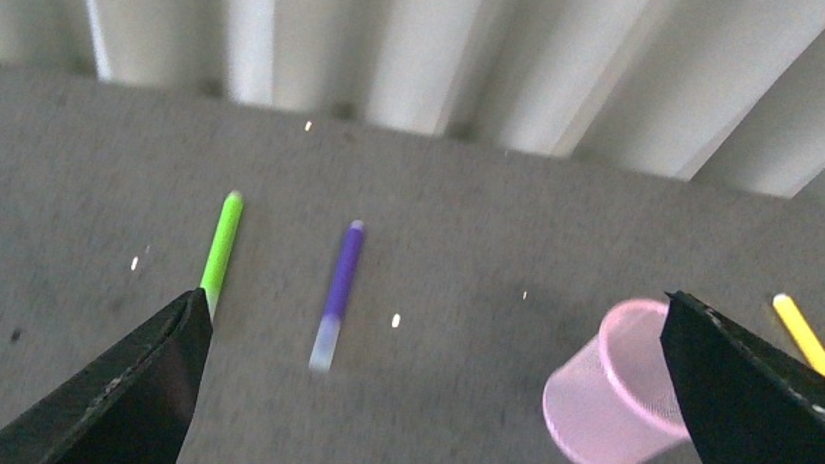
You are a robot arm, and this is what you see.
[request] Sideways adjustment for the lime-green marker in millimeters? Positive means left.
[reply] 135
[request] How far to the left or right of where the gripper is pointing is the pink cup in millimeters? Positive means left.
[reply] -135
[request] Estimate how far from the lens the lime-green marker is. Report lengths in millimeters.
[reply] 434
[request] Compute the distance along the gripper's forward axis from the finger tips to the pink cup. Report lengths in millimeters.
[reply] 158
